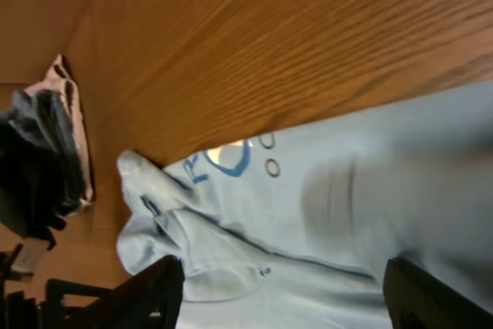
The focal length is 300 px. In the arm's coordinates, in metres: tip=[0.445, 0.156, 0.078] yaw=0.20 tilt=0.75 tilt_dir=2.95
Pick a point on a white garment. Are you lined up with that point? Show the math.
White garment: at (410, 178)
Where the gripper would land if lowered straight down: (386, 210)
Gap right in the picture ≈ 0.011 m
Gap up in the picture ≈ 0.019 m
Picture right, in the arm's axes = (cos(yaw), sin(yaw)) = (cos(0.20), sin(0.20)) = (0.980, 0.199)
Picture up, in the arm's axes = (-sin(yaw), cos(yaw)) = (-0.199, 0.980)
Move = gap right × picture right + gap up × picture up = 0.011 × (0.980, 0.199) + 0.019 × (-0.199, 0.980) = (0.007, 0.021) m
Goal = tip + move = (0.445, 0.156) + (0.007, 0.021) = (0.452, 0.177) m
Distance to move = √(0.007² + 0.021²) = 0.022 m
Lined up (within 0.02 m)? 0.022 ≥ 0.02, so no
